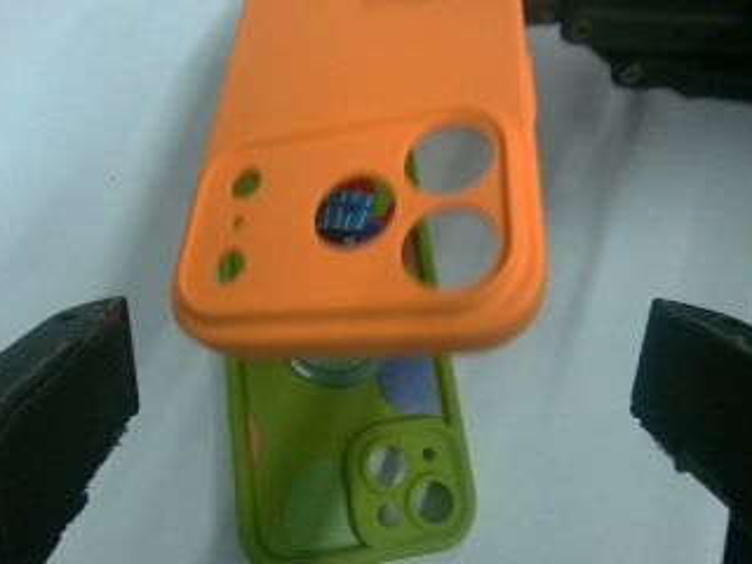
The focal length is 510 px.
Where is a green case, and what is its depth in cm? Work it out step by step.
Position in the image: (353, 482)
Opposite edges: (234, 460), (467, 457)
Size in the image = √((467 − 234)² + (460 − 457)²) = 233 px
Real size ≈ 7.4 cm
Depth = focal length × real size / size in the image = 510 × 7.4 / 233 = 16.2 cm
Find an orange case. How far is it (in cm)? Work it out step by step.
Position in the image: (358, 74)
Opposite edges: (203, 177), (536, 177)
Size in the image = 536 − 203 = 333 px
Real size ≈ 6.9 cm
Depth = focal length × real size / size in the image = 510 × 6.9 / 333 = 10.6 cm
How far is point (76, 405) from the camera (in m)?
0.071
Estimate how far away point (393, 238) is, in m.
0.091
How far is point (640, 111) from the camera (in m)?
0.233
